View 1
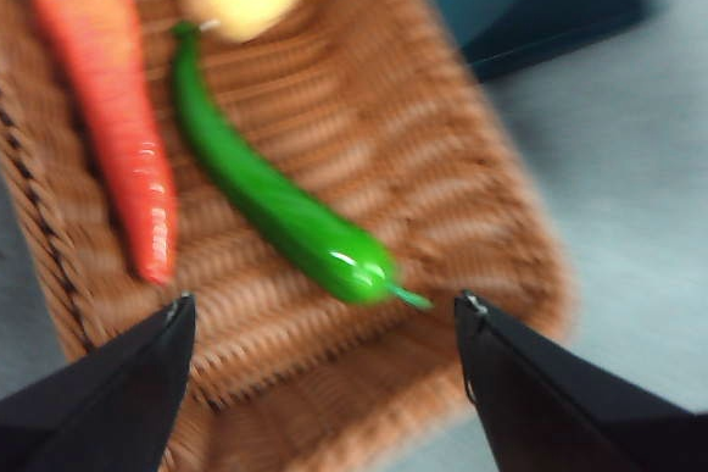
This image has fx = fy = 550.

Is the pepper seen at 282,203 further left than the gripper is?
yes
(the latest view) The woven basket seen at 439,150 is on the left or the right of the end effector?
right
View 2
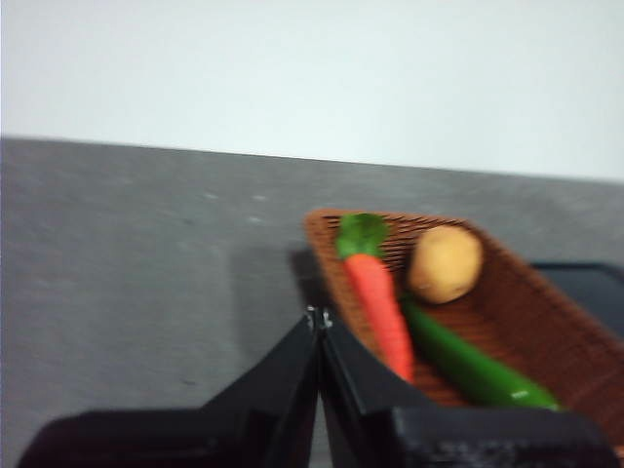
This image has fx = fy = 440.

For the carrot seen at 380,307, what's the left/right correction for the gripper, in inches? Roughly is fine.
right: 2 inches
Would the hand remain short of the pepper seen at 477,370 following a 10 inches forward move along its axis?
no
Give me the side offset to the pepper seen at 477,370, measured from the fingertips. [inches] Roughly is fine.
right: 4 inches
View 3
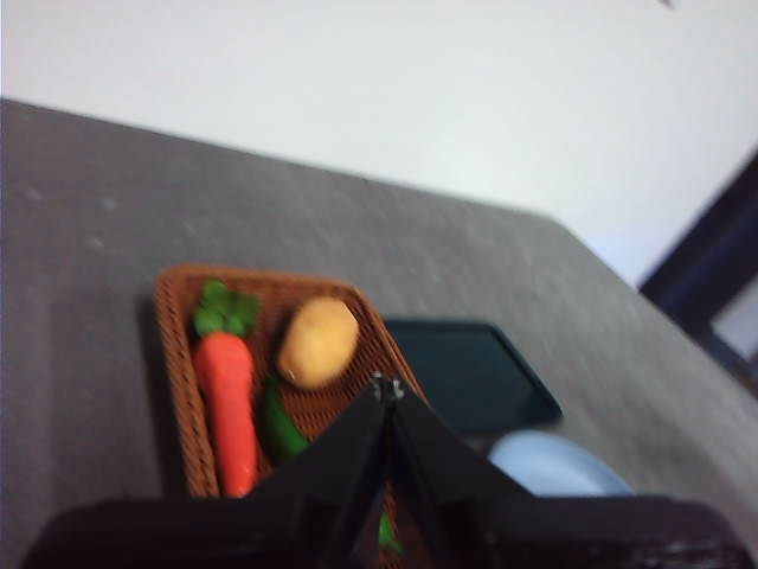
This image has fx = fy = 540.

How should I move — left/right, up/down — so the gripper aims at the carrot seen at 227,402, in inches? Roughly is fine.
left: 4 inches / down: 5 inches
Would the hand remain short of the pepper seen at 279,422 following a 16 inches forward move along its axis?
no
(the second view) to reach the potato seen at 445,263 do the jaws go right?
yes
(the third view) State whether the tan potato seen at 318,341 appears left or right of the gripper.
left
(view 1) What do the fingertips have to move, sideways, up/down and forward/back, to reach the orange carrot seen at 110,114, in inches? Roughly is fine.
left: 4 inches / up: 1 inch / forward: 5 inches
